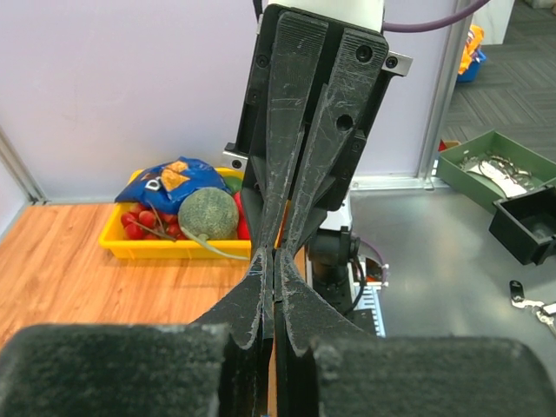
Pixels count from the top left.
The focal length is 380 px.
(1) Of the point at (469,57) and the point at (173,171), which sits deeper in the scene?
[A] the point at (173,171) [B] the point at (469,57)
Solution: B
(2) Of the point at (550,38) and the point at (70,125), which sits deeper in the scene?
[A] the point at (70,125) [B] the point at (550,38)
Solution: B
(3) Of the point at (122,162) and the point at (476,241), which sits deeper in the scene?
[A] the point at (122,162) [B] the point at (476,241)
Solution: A
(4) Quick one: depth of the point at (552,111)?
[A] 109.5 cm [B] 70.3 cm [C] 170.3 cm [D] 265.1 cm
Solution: D
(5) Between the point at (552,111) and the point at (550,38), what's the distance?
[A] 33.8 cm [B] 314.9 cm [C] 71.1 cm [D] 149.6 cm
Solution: D
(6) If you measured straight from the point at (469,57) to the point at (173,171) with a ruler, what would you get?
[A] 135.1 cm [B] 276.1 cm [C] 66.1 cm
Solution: B
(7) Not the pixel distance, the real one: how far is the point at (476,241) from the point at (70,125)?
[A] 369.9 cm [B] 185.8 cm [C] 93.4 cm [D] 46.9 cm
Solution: C
